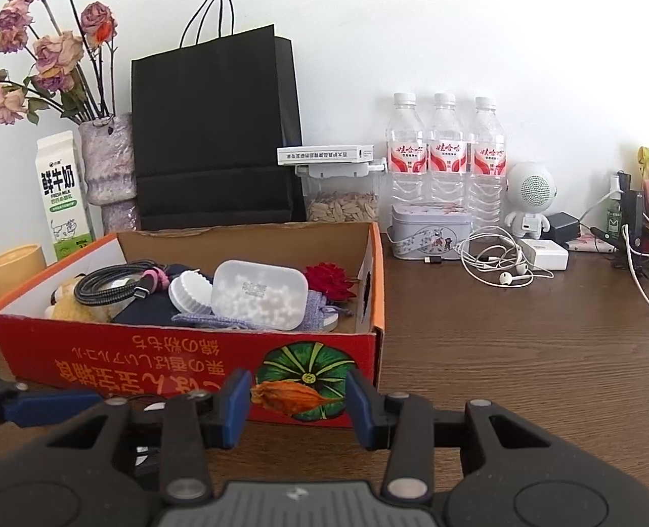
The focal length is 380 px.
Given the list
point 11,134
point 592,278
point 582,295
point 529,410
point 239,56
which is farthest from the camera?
point 11,134

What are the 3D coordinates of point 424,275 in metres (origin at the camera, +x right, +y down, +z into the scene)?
(0.118, 0.014, 0.434)

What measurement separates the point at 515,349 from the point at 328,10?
1.798 ft

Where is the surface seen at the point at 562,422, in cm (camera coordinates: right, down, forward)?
(16.1, 10.1, 19.7)

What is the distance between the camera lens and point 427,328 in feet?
1.062

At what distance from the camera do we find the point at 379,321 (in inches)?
7.71

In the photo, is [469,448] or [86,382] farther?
[86,382]

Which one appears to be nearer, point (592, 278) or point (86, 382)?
point (86, 382)

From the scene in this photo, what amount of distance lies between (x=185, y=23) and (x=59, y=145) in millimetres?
304

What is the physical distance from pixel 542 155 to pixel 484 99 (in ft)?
0.466

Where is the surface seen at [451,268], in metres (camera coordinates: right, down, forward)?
(0.160, 0.005, 0.457)

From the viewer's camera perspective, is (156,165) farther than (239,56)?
Yes

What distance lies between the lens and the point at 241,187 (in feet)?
1.688

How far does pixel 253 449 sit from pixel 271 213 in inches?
14.47

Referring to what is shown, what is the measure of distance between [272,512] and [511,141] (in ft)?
2.057

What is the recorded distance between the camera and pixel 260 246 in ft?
1.366

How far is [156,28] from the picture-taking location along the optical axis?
54.2cm

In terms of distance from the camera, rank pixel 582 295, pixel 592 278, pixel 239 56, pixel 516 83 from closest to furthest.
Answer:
1. pixel 582 295
2. pixel 592 278
3. pixel 239 56
4. pixel 516 83

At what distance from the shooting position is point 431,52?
0.509 metres

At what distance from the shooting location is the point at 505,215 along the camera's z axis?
0.548 metres

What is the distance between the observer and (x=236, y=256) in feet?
1.390

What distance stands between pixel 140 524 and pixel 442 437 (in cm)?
7.5

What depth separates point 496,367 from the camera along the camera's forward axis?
0.263 meters
